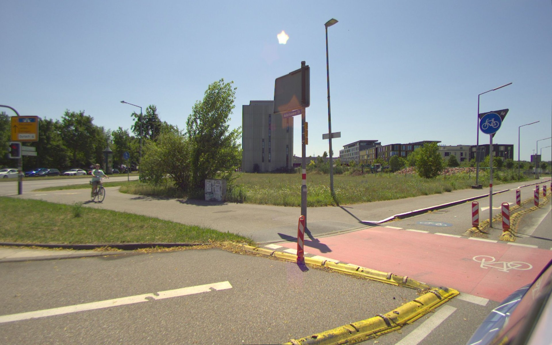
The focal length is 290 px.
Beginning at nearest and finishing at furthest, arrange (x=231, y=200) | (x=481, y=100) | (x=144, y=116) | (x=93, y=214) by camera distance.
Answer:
(x=93, y=214), (x=231, y=200), (x=481, y=100), (x=144, y=116)

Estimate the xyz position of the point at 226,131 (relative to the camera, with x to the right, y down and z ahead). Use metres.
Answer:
(-2.60, -2.08, 16.28)

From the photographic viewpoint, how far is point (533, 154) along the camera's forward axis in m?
59.3

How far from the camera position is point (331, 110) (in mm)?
13453

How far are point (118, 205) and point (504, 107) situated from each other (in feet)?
45.9

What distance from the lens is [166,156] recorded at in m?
16.5

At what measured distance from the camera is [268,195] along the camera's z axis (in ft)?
42.3

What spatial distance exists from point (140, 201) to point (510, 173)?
4564cm

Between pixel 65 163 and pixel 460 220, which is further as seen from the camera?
pixel 65 163

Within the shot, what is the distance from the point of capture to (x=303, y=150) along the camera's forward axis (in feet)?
25.9

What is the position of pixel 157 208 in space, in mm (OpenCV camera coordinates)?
(-4477, 1490, 11159)

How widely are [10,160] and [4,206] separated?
194ft

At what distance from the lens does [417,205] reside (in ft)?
39.5

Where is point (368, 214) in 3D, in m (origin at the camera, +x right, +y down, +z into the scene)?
(3.36, 1.51, 9.97)

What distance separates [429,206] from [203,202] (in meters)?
9.73

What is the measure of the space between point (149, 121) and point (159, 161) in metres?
27.2

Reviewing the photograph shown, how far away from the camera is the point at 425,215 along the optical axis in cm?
1028

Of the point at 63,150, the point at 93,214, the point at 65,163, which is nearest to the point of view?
the point at 93,214

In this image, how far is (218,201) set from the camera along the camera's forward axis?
1283 cm

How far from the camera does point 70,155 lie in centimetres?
6808

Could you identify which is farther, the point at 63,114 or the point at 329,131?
the point at 63,114

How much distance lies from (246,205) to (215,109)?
6.40 meters

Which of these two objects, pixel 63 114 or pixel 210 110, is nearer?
pixel 210 110
